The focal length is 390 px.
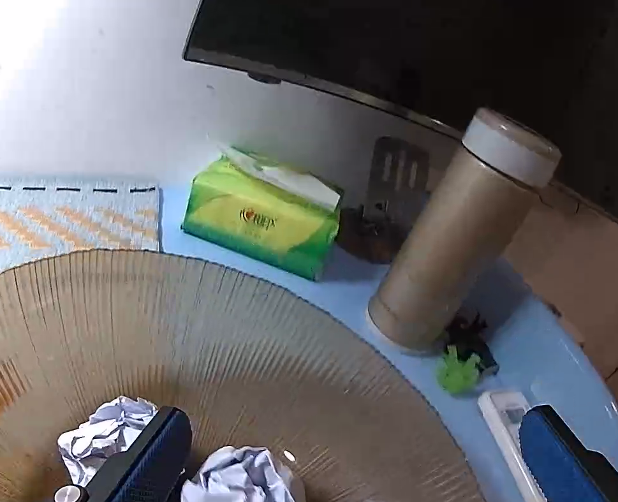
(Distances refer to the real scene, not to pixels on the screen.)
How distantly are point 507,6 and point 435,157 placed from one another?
0.20 meters

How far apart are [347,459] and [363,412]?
0.083 feet

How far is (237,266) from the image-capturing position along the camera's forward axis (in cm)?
31.2

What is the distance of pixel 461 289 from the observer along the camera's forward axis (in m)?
0.27

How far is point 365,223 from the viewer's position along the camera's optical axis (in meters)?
0.42

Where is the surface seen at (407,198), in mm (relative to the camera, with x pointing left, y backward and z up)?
(-109, -427, 60)

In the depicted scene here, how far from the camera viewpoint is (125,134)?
0.38m

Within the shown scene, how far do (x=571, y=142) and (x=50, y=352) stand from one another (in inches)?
22.93

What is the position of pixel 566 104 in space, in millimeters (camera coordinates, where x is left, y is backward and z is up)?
(-311, -388, 193)

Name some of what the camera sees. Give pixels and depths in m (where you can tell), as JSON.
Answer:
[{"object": "amber ribbed glass bowl", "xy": [286, 330]}, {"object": "green tissue box", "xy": [261, 221], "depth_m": 0.317}]

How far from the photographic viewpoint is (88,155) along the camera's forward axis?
36.6 centimetres

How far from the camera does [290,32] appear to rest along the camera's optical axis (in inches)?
10.79

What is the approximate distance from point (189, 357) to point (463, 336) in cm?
24.2

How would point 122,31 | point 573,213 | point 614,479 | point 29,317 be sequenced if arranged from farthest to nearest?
point 573,213 > point 122,31 > point 29,317 > point 614,479

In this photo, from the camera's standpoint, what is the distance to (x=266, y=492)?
13.8cm

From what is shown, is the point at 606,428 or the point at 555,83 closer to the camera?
the point at 606,428

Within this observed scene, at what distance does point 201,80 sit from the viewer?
1.222 feet

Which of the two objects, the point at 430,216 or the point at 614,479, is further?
the point at 430,216
